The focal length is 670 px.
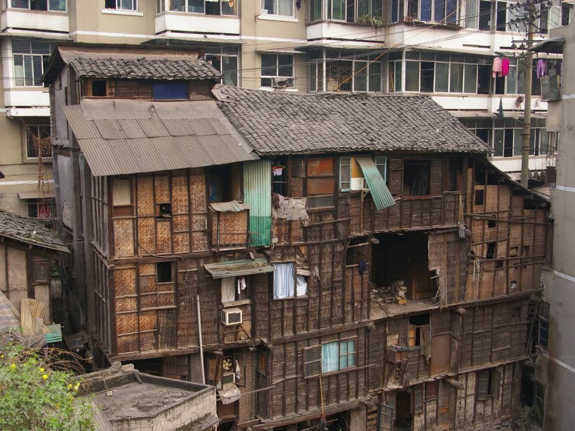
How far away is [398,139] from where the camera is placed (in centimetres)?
2339

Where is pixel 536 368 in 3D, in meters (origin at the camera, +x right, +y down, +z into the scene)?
(9.81, 6.02, 26.57)

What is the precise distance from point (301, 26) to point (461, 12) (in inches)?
343

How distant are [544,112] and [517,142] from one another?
2262mm

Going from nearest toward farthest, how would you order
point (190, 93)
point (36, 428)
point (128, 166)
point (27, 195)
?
point (36, 428) < point (128, 166) < point (190, 93) < point (27, 195)

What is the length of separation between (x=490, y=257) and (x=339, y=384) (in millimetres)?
8072

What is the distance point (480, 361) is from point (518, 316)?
2.58 meters

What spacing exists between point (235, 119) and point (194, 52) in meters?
3.32

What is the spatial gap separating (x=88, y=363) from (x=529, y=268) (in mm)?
17288

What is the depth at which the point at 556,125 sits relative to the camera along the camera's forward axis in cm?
2531

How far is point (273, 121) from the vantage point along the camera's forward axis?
22277mm

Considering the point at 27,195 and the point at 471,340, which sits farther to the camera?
the point at 27,195

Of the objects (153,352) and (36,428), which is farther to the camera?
(153,352)

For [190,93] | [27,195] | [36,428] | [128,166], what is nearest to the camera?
[36,428]

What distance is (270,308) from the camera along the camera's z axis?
21.6 m

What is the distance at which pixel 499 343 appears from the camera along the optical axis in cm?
2679

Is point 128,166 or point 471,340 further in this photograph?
point 471,340

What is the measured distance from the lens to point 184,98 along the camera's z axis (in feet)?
73.1

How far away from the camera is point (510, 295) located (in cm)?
2657

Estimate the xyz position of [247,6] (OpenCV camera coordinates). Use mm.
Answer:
(-2094, -10876, 34816)

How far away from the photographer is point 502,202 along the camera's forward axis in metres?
26.0

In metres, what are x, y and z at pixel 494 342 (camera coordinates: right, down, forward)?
(8.19, 5.04, 26.64)

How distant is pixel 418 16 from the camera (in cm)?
3555
